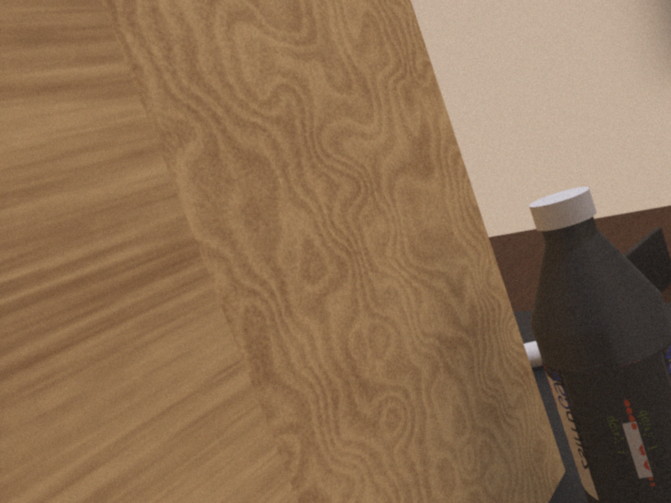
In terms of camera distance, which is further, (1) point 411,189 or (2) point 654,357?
(1) point 411,189

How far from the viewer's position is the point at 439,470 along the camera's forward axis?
1.069 feet

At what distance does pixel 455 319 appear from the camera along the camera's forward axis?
36.5 centimetres

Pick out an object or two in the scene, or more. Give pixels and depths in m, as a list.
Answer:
- bottle (603, 354): 0.293 m

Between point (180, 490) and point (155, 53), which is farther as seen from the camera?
point (155, 53)

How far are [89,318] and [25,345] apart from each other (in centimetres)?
2.1

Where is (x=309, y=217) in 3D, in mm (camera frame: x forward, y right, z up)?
(287, -12, 16)

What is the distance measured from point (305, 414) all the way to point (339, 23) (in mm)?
205

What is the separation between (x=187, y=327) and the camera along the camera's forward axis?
0.222m

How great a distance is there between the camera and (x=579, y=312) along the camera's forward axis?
29.7 cm

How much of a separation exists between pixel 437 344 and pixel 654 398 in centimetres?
11.0

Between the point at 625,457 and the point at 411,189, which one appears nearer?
the point at 625,457

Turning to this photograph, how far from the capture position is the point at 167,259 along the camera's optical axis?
0.221 metres

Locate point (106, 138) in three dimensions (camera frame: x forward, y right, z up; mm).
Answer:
(212, -79, 39)

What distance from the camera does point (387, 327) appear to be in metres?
0.316

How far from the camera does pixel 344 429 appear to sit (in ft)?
0.915

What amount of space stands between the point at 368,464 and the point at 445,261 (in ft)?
0.438

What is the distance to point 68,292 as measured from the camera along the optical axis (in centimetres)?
19.3
